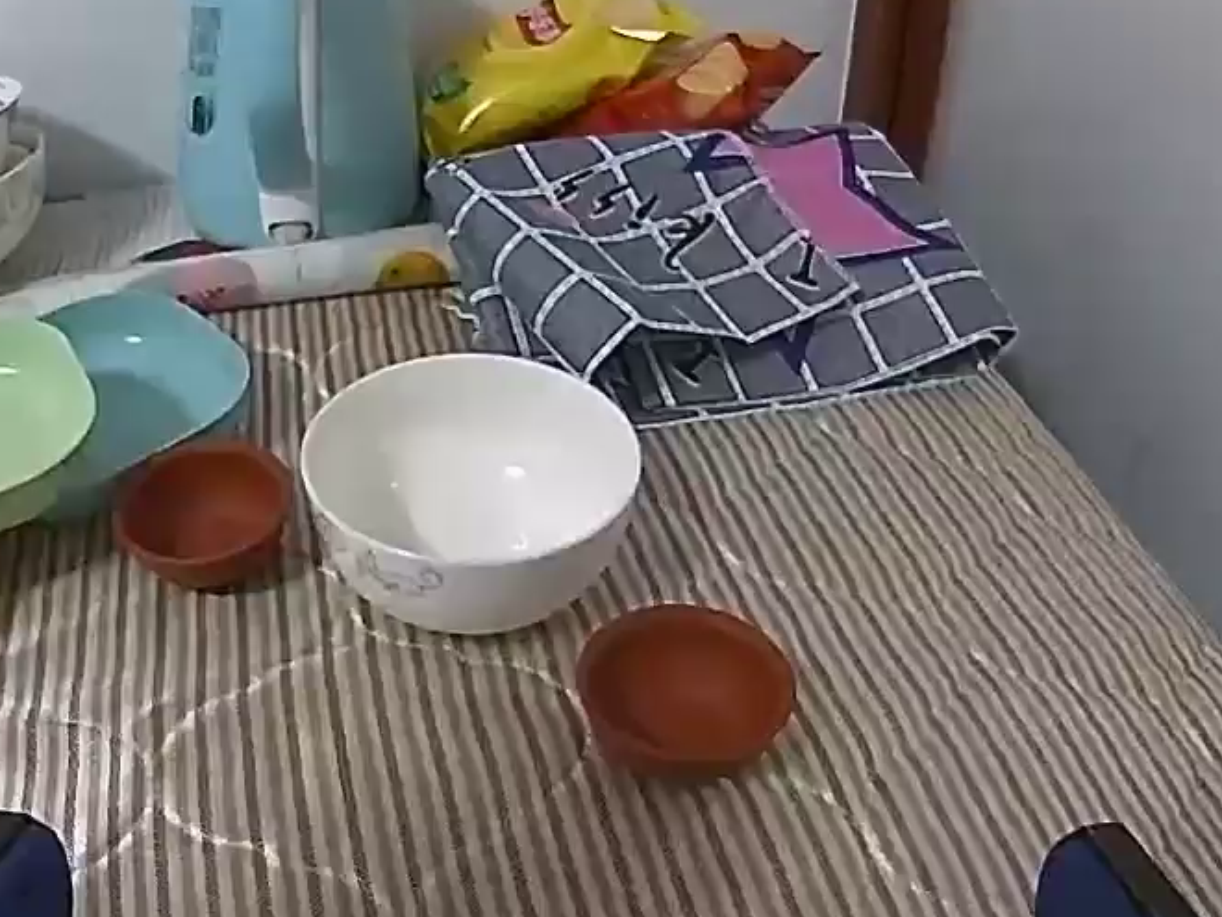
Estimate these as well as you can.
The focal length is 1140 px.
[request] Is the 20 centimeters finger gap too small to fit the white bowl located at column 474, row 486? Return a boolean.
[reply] False
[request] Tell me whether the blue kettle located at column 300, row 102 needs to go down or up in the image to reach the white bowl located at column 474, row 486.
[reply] down
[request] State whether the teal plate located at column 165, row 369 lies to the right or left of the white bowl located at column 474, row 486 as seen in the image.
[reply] left
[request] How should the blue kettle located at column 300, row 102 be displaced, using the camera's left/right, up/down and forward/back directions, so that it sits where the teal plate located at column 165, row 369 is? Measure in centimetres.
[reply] left by 6.4, then down by 13.0, then forward by 0.4
